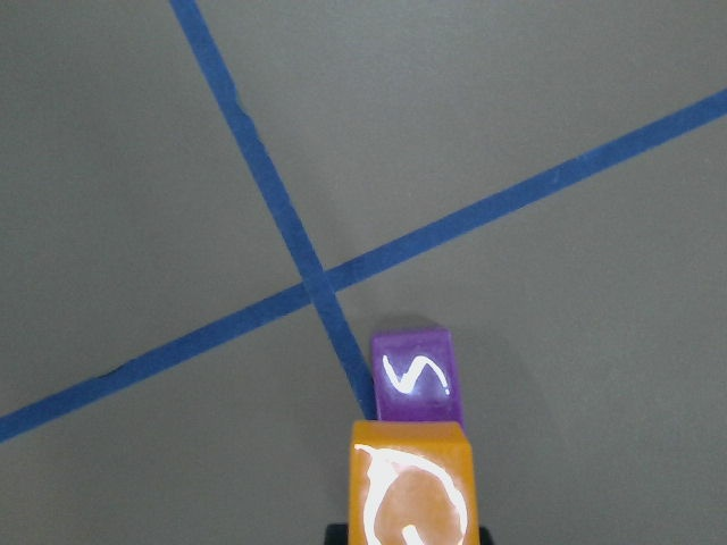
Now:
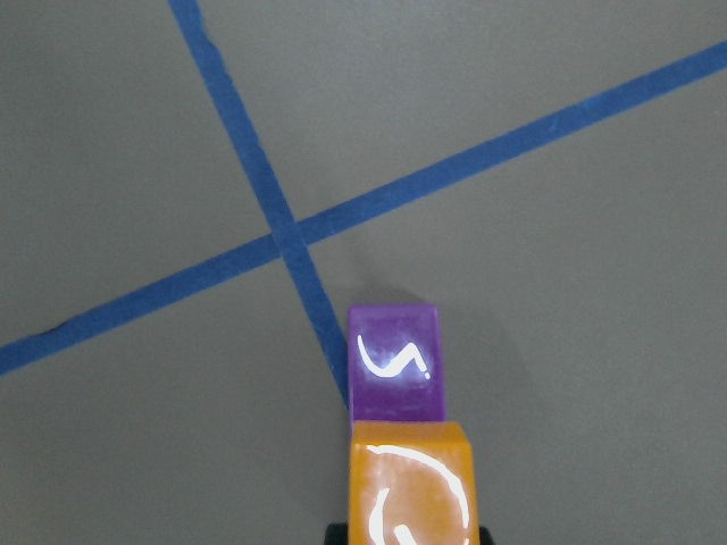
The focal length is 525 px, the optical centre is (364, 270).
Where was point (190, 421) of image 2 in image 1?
[234, 452]
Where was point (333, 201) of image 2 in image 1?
[357, 252]
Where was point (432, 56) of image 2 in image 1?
[443, 118]
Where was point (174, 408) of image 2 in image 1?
[220, 440]
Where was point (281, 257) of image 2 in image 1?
[312, 303]
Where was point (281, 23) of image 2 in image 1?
[307, 93]
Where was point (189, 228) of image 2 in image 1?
[229, 279]
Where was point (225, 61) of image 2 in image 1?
[258, 129]
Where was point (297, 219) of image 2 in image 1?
[325, 269]
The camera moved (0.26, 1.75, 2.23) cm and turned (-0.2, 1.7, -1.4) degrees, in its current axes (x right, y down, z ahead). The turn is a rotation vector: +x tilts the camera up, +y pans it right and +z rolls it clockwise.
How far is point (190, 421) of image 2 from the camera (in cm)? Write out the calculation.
Same point in image 1: (234, 452)
Lens distortion: small
Corrected for the turn = (234, 452) rotated by (0.2, -1.7, 1.4) degrees = (213, 448)
Parallax in y = 448 − 421 = 27 px
Pixels from centre = 448 − 270 = 178 px
Depth = (focal length × move down − pixels from centre × move ahead) / parallax = (525 × 1.75 − 178 × 2.23) / 27 = (918.75 − 396.94) / 27 = 521.81 / 27 = 19.3 cm
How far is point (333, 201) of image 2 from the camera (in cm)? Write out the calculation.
Same point in image 1: (357, 252)
Lens distortion: small
Corrected for the turn = (357, 252) rotated by (0.2, -1.7, 1.4) degrees = (342, 250)
Parallax in y = 250 − 201 = 49 px
Pixels from centre = 250 − 270 = -20 px
Depth = (focal length × move down − pixels from centre × move ahead) / parallax = (525 × 1.75 − (-20) × 2.23) / 49 = (918.75 − (-44.6)) / 49 = 963.35 / 49 = 19.7 cm
